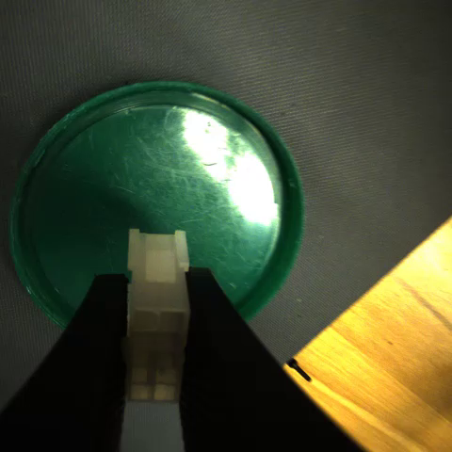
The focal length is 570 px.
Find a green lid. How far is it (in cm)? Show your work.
Pixel: (155, 157)
Opposite edges: (12, 208), (301, 196)
Size in the image = sqrt((301 - 12)**2 + (208 - 196)**2) = 289 px
True size ~ 8.1 cm
Distance from the camera = focal length * true size / size in the image = 570 * 8.1 / 289 = 16.0 cm
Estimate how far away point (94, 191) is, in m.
0.157
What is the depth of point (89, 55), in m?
0.146
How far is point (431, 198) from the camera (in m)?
0.174
